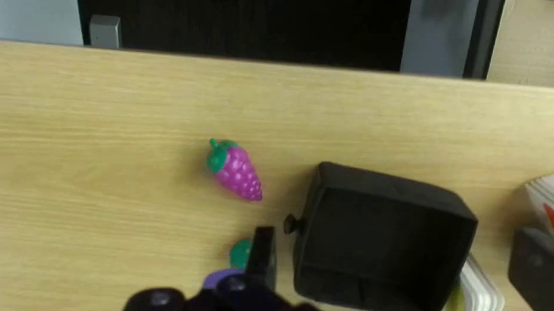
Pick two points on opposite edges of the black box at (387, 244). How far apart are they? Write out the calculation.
Actual span ≈ 18.2 cm
Edge pixels: (297, 226), (464, 261)
Apparent span = √((464 − 297)² + (261 − 226)²) = 171 px
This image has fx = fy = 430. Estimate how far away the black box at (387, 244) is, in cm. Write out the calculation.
Distance = focal length × actual span / apparent span = 430 × 18.2 / 171 = 45.8 cm
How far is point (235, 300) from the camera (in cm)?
10.8
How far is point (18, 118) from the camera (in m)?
0.450
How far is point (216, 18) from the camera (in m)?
1.193
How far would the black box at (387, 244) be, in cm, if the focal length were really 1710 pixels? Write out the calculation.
Distance = focal length × actual span / apparent span = 1710 × 18.2 / 171 = 182.0 cm
